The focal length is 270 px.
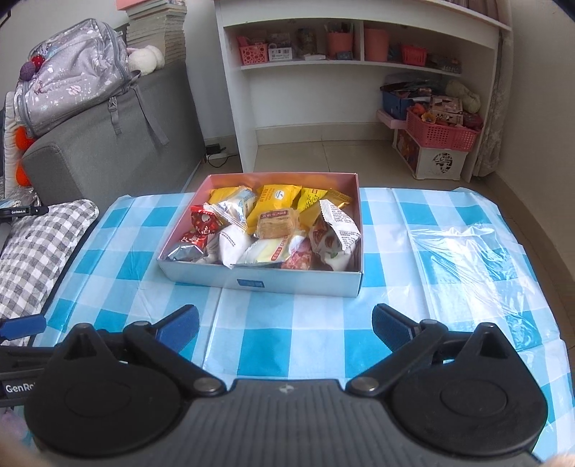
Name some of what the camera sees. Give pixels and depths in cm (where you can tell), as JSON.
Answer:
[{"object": "clear plastic sheet", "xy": [467, 252]}, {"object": "pink basket", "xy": [442, 133], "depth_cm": 81.6}, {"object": "shallow box", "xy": [306, 282], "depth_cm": 28.8}, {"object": "silver packet", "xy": [183, 252], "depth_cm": 30.7}]

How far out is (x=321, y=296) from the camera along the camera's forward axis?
30.2 centimetres

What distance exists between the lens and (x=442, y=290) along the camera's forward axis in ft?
0.95

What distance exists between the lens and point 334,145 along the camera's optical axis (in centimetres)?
123.4

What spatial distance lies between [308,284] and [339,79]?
1.13 meters

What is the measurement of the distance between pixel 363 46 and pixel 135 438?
1149mm

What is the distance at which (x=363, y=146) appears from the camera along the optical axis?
3.997 ft

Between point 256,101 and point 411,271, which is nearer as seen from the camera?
point 411,271

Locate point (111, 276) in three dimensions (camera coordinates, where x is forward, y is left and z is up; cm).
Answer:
(35.1, 26.9, -4.9)

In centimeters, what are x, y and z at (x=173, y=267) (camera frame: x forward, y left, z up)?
(31.4, 14.0, -2.9)

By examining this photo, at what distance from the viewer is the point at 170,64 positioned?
770mm

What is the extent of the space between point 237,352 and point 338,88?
1.21 metres

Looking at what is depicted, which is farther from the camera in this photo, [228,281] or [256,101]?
[256,101]

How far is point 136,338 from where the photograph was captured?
7.5cm

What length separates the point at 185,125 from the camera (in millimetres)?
954

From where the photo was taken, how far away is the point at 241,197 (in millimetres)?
355

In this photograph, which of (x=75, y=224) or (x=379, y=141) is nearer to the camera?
(x=75, y=224)

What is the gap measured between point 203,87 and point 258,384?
49.94 inches
